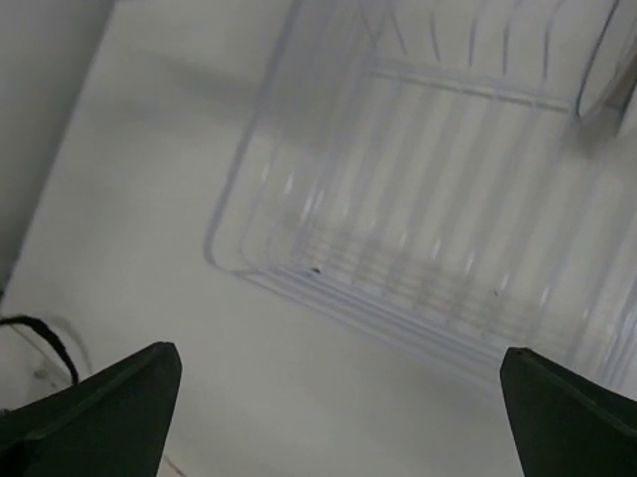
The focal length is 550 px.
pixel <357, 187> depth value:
505 mm
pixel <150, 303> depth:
610 mm
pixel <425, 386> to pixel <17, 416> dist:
373 mm
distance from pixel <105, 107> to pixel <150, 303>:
278 mm
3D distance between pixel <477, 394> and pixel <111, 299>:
437 mm
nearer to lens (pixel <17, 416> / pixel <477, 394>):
Pixel <17, 416>
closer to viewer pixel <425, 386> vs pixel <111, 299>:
Pixel <425, 386>
